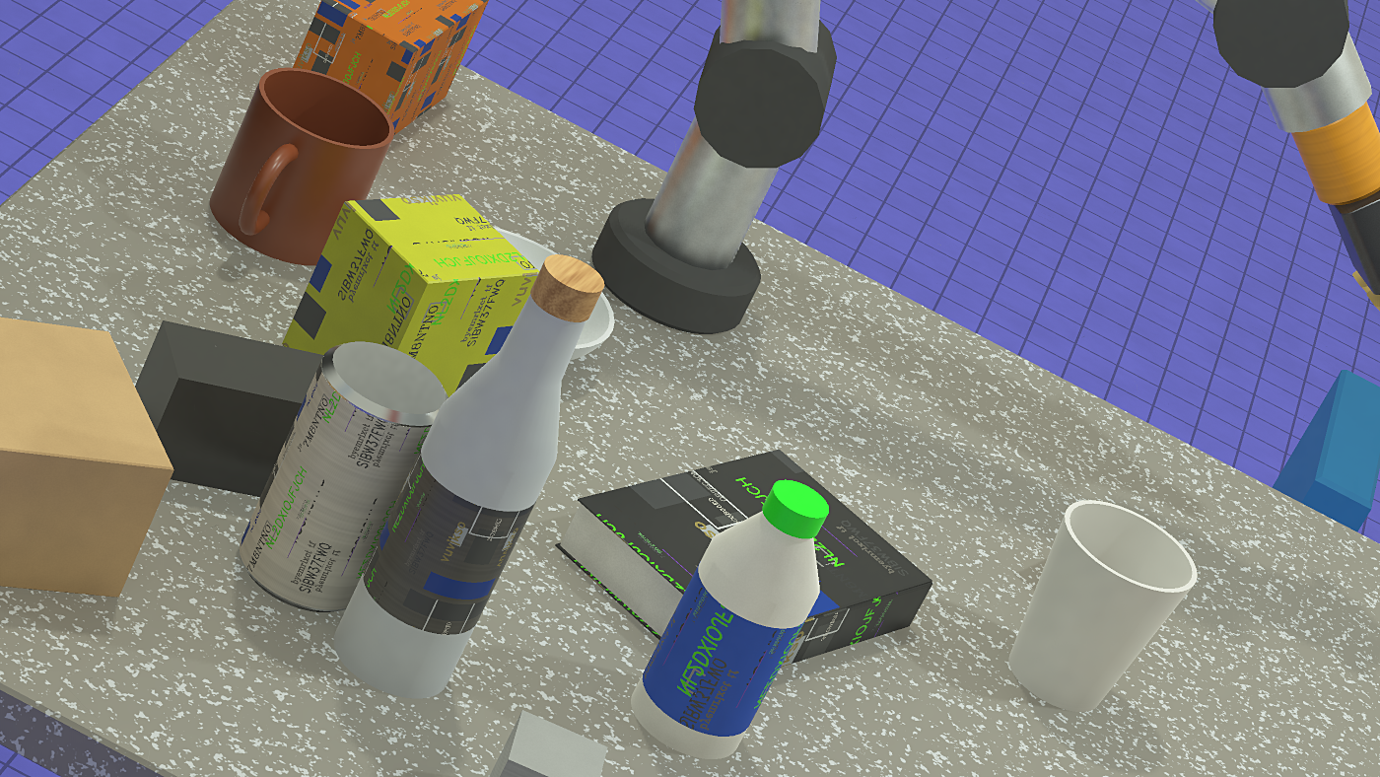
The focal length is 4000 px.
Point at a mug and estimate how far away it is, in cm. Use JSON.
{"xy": [299, 163], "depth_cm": 220.4}
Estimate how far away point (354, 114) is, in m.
2.269
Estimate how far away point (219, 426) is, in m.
1.988
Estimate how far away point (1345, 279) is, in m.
4.618
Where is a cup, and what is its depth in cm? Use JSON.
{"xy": [1097, 603], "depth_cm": 213.9}
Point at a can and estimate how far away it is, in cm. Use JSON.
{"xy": [339, 474], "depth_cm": 191.0}
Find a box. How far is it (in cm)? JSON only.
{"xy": [415, 285], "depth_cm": 208.3}
